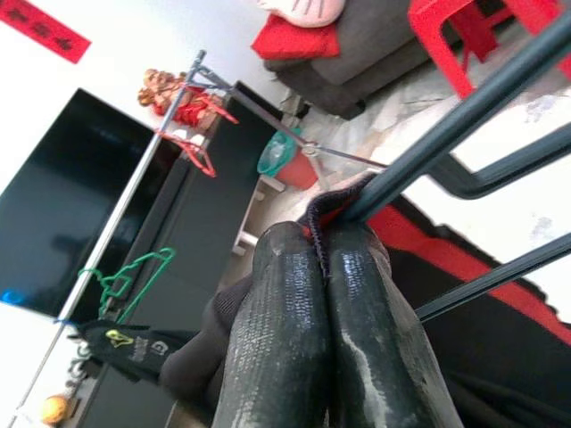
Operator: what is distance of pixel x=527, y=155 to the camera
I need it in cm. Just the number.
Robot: 9.8
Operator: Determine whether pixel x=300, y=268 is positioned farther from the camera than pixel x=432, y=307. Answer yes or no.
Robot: no
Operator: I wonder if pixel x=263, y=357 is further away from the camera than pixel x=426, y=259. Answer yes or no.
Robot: no
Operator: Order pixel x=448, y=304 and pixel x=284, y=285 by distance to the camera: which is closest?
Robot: pixel x=284, y=285
